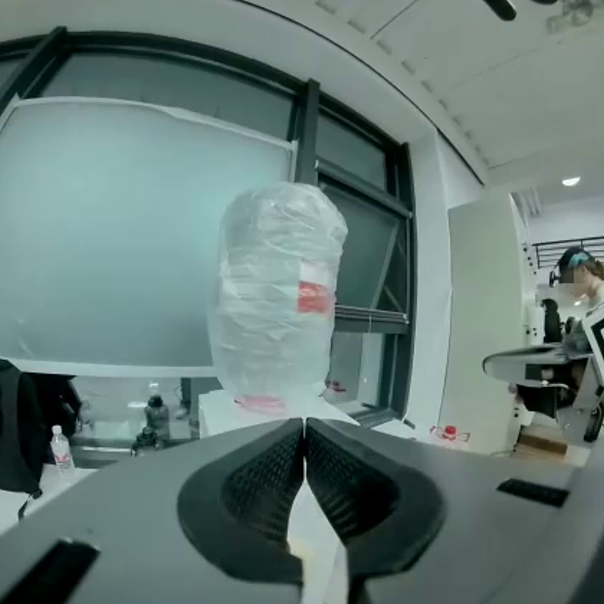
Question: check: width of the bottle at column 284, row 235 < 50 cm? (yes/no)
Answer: yes

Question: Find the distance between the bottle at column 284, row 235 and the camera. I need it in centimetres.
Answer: 37.4

